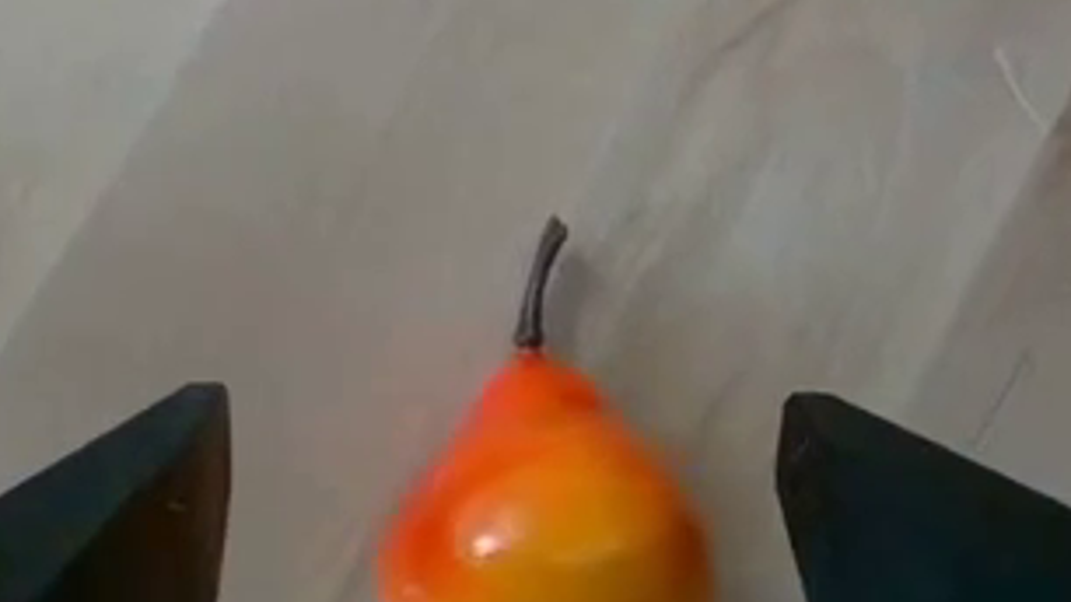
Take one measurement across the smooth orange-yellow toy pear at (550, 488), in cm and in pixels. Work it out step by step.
Actual size ≈ 2.8 cm
Opposite edges: (381, 568), (647, 444)
Size in the image = √((647 − 381)² + (568 − 444)²) = 293 px
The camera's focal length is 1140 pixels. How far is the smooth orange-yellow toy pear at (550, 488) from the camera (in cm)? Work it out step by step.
Distance = focal length × actual size ÷ size in the image = 1140 × 2.8 ÷ 293 = 10.9 cm
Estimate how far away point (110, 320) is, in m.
0.126
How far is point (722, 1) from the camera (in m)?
0.131
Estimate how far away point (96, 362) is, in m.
0.125
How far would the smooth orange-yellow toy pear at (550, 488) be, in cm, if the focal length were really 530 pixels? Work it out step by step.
Distance = focal length × actual size ÷ size in the image = 530 × 2.8 ÷ 293 = 5.1 cm
